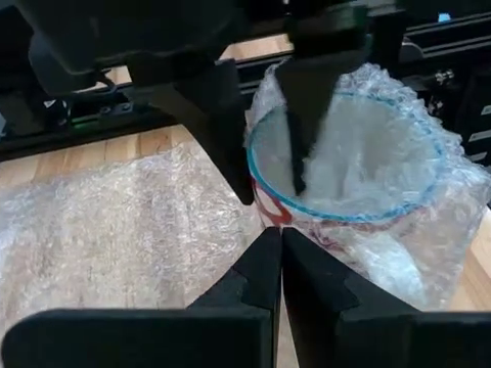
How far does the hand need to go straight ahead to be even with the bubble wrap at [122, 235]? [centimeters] 13.6 centimeters
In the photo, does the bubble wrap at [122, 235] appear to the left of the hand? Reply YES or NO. YES
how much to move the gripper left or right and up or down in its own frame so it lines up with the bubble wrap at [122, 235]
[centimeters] 11.4 centimeters to the left / 7.0 centimeters down
